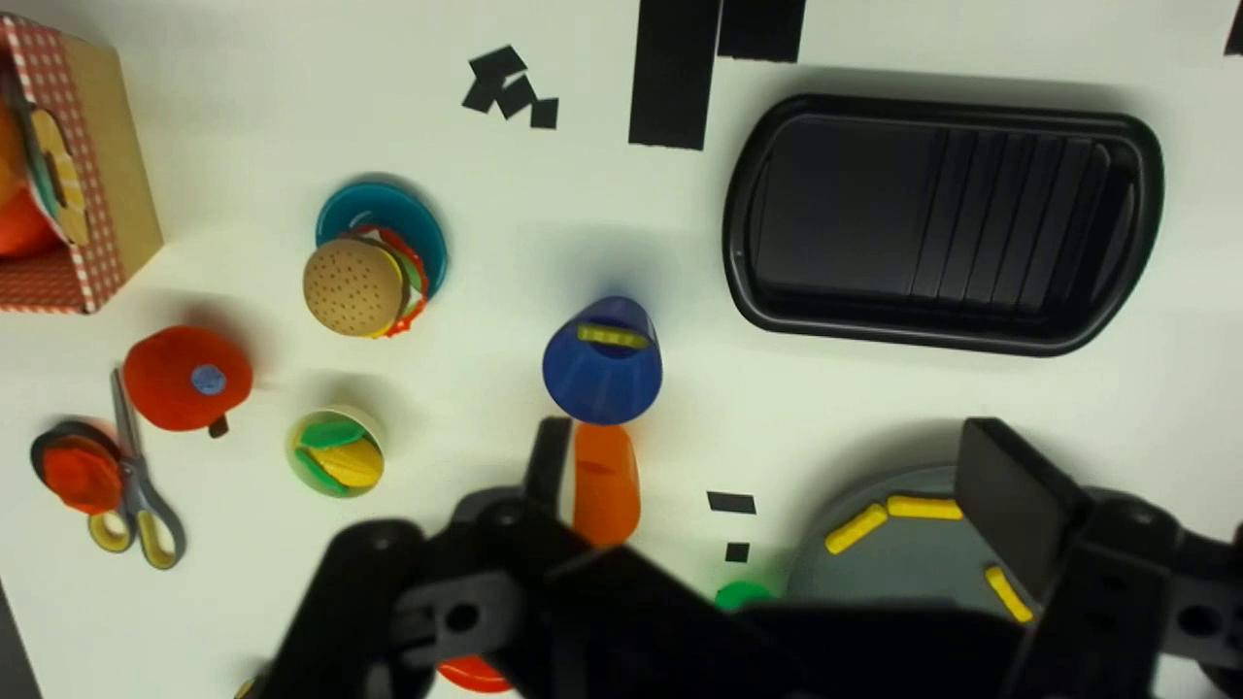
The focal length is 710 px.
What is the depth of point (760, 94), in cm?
45.9
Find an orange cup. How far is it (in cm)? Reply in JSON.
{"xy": [610, 489], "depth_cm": 52.3}
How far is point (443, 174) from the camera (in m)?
0.506
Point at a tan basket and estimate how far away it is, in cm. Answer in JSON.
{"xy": [116, 175], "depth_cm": 49.6}
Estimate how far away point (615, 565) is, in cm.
9.5
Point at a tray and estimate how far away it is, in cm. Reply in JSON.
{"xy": [846, 215], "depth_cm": 47.5}
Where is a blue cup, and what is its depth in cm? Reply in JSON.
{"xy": [601, 382], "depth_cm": 50.9}
